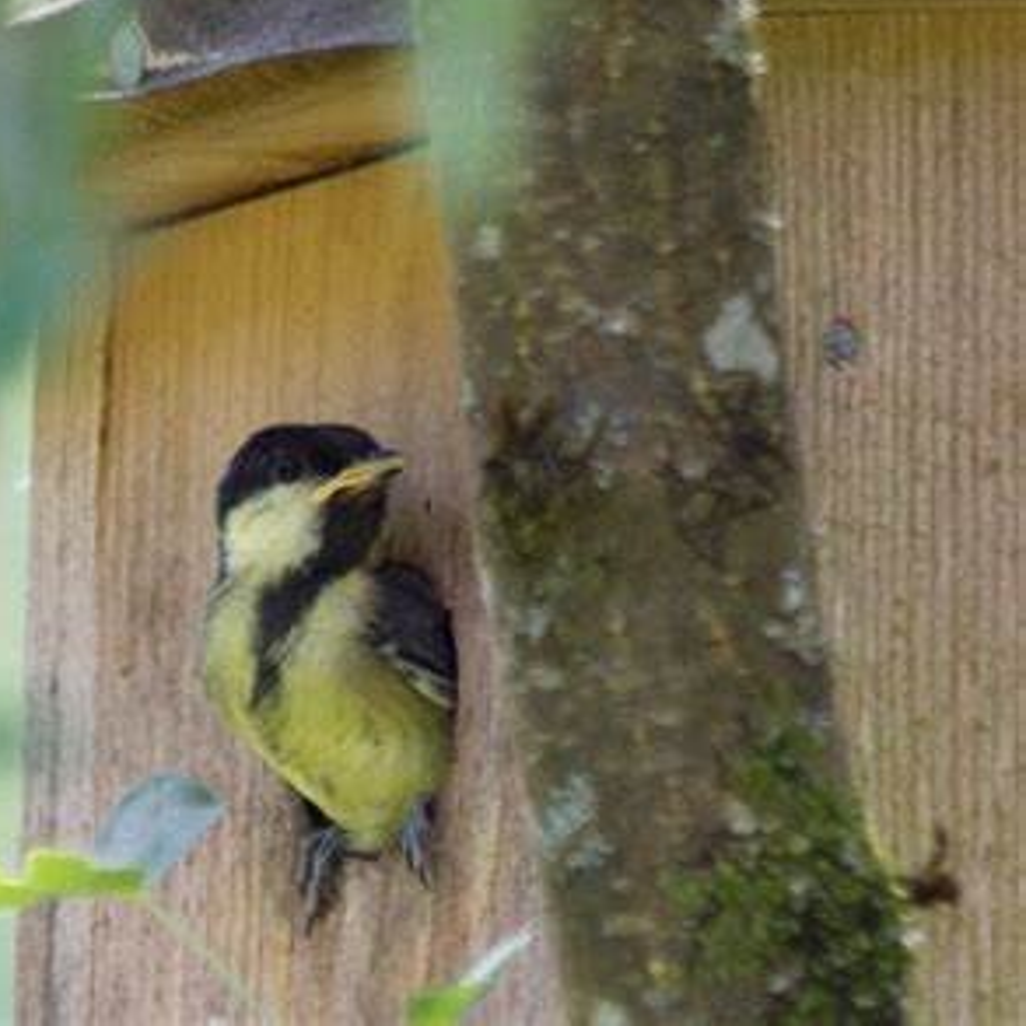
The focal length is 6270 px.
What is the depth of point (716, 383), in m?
0.962
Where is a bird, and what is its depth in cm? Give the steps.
Location: (330, 649)
Edges: (285, 425), (369, 856)
Apparent span = √((369 − 285)² + (856 − 425)²) = 439 px
Actual span ≈ 8.5 cm
Depth = focal length × actual span ÷ apparent span = 6270 × 8.5 ÷ 439 = 121.4 cm
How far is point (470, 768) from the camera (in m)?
1.201
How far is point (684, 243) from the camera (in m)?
0.961
